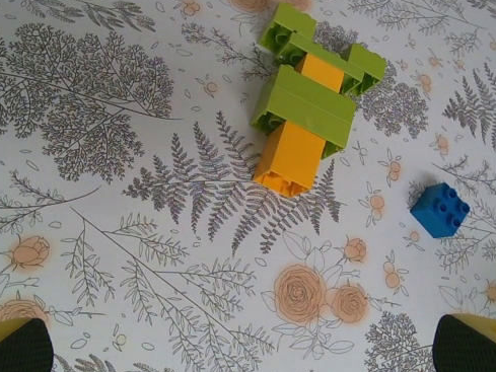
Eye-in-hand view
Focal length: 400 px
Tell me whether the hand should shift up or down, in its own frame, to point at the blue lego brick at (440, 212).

down

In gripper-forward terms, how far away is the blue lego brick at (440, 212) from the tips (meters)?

0.201 m

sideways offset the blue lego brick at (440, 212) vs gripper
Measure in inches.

6.3 in to the right

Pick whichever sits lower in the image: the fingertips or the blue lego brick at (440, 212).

the fingertips

